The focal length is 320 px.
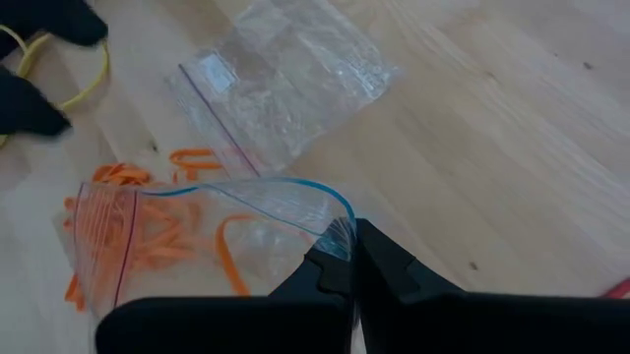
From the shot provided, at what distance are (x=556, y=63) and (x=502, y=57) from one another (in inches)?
1.54

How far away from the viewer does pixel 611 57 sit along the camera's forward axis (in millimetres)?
239

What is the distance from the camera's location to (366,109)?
0.269 metres

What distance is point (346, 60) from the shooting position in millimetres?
284

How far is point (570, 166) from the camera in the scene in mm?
226

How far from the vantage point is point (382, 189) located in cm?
24.9

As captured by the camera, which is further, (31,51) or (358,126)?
(31,51)

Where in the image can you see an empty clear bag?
(285,80)

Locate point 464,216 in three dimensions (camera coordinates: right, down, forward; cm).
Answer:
(10.9, 2.8, 23.2)

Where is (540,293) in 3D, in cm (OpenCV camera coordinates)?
(15.0, 7.7, 21.0)

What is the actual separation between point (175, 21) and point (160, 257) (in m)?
0.247

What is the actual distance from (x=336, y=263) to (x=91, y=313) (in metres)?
0.302

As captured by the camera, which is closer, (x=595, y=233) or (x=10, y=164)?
(x=595, y=233)

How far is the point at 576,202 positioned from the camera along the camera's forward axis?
21.9 cm

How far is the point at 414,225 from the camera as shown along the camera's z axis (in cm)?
23.8

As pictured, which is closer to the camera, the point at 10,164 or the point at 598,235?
the point at 598,235

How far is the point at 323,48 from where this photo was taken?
0.958 ft

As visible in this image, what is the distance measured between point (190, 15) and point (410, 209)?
30.2cm
